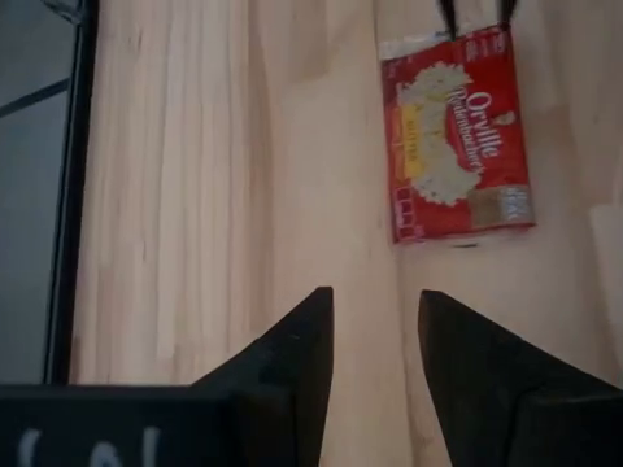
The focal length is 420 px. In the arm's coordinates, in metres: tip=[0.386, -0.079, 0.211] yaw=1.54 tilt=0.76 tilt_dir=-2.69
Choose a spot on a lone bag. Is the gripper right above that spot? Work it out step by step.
Lone bag: pixel (458, 135)
Going straight down, the gripper lands at: (483, 348)
Offset right in the picture ≈ 0.000 m
Offset up in the picture ≈ 0.155 m
Picture right, in the arm's axes = (cos(yaw), sin(yaw)) = (cos(1.54), sin(1.54)) = (0.031, 1.000)
Picture up, in the arm's axes = (-sin(yaw), cos(yaw)) = (-1.000, 0.031)
Move = offset right × picture right + offset up × picture up = 0.000 × (0.031, 1.000) + 0.155 × (-1.000, 0.031) = (-0.155, 0.005) m
New position = tip + move = (0.386, -0.079) + (-0.155, 0.005) = (0.231, -0.074) m
Distance to move = √((-0.155)² + 0.005²) = 0.155 m
Lined up (within 0.02 m)? 0.155 ≥ 0.02, so no
